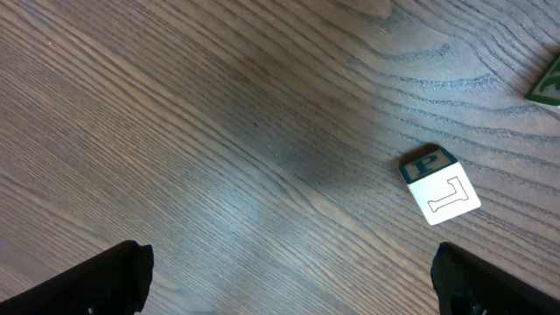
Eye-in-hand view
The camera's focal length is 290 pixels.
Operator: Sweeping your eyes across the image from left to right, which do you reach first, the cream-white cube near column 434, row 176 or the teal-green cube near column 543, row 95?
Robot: The cream-white cube.
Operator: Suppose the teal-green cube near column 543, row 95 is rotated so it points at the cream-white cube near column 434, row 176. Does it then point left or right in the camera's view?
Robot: Left.
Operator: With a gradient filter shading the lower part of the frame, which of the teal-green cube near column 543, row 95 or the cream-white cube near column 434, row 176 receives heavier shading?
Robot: The cream-white cube.
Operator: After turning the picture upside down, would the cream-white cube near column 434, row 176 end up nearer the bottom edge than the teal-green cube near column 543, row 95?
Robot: No.
